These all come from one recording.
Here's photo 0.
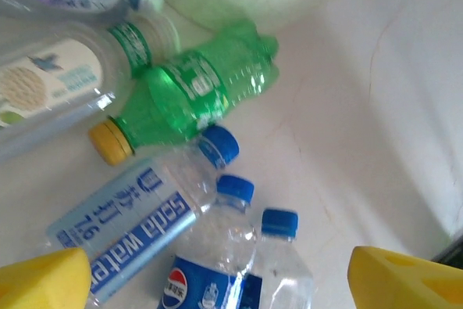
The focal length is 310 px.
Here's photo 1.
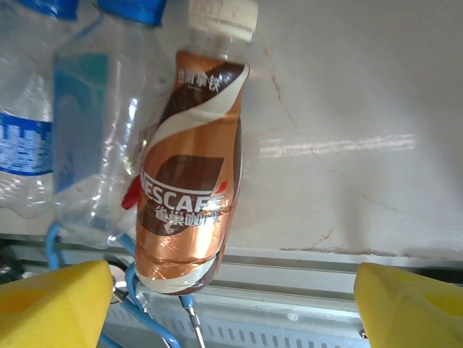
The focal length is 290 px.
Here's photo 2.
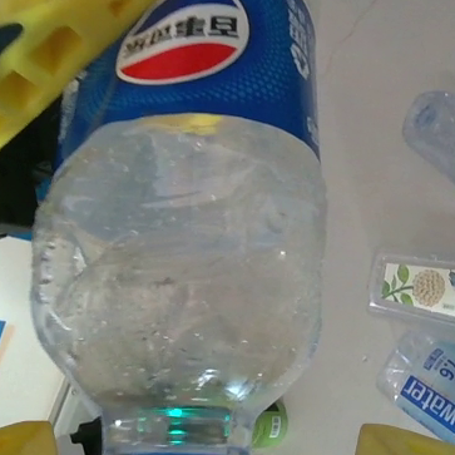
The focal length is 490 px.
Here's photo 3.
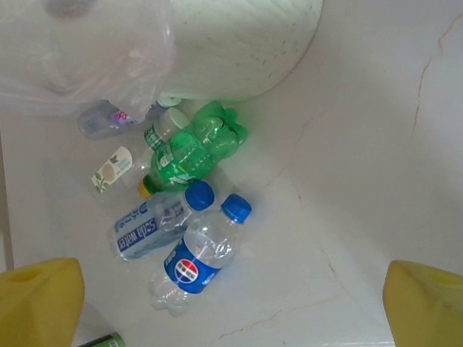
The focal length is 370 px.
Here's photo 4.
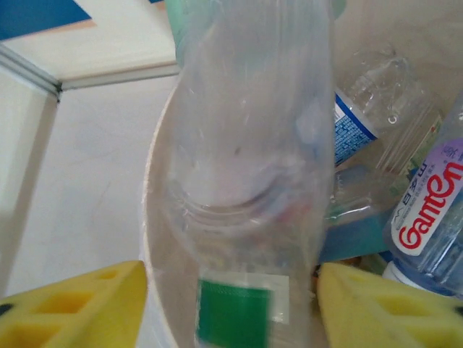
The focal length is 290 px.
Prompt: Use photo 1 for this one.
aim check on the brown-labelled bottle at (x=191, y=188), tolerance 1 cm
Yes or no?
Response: no

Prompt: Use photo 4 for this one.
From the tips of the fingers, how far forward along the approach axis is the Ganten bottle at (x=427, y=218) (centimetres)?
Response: around 4.3 cm

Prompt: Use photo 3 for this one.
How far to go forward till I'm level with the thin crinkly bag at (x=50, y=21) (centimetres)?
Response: around 12.3 cm

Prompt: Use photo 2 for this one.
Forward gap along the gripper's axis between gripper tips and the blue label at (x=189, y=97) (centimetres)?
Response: around 2.0 cm

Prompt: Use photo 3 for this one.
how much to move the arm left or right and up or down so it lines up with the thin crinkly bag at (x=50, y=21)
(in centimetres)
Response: left: 9.2 cm, then up: 4.4 cm

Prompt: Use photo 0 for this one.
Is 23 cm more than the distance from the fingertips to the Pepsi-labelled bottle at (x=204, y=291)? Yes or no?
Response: yes

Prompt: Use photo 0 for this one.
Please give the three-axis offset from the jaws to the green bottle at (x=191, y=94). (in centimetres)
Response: left: 1.8 cm, then up: 1.6 cm, then forward: 13.1 cm

